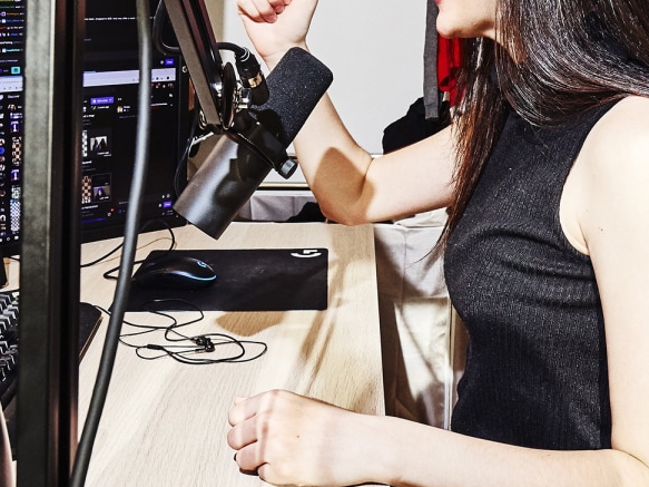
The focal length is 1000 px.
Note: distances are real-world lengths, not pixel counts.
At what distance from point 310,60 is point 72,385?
75 centimetres

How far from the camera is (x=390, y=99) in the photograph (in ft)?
8.53

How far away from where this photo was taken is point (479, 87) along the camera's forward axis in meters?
1.24

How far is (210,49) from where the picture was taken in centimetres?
62

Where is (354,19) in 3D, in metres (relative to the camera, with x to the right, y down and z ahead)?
(0.08, -0.58, 2.56)

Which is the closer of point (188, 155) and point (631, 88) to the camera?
point (188, 155)

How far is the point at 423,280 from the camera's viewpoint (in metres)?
2.15

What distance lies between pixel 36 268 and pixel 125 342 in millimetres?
936

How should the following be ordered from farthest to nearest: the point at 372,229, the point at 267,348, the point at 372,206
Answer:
the point at 372,229, the point at 372,206, the point at 267,348

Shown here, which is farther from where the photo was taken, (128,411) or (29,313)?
(128,411)

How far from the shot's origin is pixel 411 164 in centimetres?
143

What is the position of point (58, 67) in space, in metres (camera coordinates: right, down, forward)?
(-0.08, -0.06, 0.31)

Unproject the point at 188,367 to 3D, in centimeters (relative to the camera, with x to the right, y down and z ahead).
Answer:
(-15, 13, 113)

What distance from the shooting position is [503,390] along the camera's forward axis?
3.41 feet

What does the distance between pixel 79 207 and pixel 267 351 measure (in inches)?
33.8

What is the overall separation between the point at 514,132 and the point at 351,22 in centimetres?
151

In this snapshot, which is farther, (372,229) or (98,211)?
(372,229)

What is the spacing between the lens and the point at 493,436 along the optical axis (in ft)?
3.45

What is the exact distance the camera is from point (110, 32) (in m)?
1.55

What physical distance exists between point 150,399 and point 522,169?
17.6 inches

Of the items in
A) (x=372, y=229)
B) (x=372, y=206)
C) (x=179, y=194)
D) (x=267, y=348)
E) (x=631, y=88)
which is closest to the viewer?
(x=179, y=194)

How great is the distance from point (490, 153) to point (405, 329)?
1.03m

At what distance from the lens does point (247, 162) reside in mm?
690
